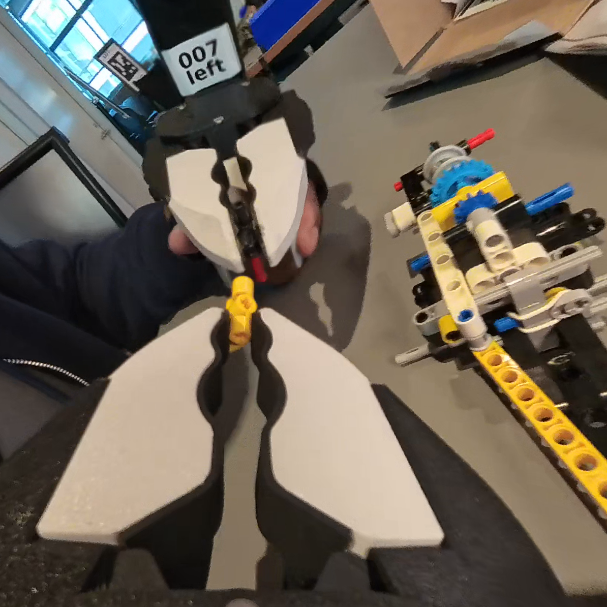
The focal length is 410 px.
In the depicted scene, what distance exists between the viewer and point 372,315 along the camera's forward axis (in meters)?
0.229

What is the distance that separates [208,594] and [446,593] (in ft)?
0.109

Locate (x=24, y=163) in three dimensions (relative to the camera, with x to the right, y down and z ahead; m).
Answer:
(-0.512, -0.253, 0.704)

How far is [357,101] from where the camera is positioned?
0.448m

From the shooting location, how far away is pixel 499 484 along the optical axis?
0.466ft

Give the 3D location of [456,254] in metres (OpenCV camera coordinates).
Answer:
(0.051, -0.016, 0.154)

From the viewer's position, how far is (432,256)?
0.569 ft

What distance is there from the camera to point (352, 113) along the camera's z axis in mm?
436

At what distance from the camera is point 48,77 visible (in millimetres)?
3536

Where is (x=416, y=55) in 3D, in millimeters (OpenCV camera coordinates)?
(97, -222, 416)

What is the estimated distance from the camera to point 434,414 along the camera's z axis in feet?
0.562

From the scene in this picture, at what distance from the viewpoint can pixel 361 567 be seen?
5.8 cm

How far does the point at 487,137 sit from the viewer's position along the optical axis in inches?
8.33
